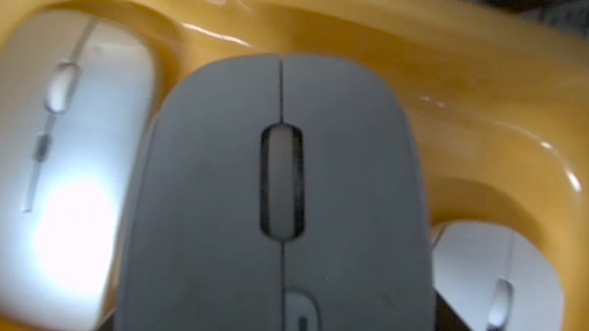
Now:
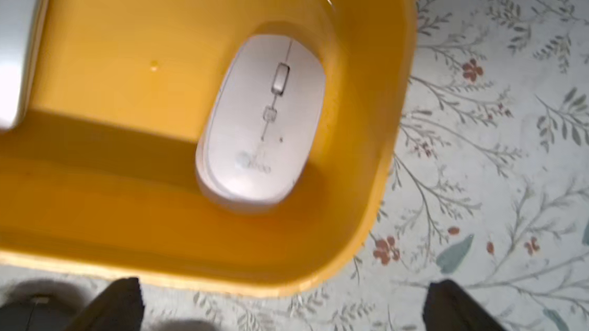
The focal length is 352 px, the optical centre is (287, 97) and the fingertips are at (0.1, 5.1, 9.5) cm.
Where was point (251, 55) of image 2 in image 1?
[455, 259]
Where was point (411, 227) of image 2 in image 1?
out of view
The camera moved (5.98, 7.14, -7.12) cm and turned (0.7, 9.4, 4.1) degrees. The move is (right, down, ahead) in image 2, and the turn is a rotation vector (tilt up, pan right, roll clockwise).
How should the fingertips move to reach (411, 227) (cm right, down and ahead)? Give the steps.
Same point in image 1: out of view, so can't triangulate
Estimated depth ≈ 24.4 cm
Right of the camera ≈ 8.6 cm
Down from the camera ≈ 8.4 cm
Offset = (right, down, depth) - fingertips = (8.6, 8.4, 24.4) - (0.1, 5.1, 9.5) = (8.5, 3.3, 14.9) cm
Is that point where the fingertips would close? no
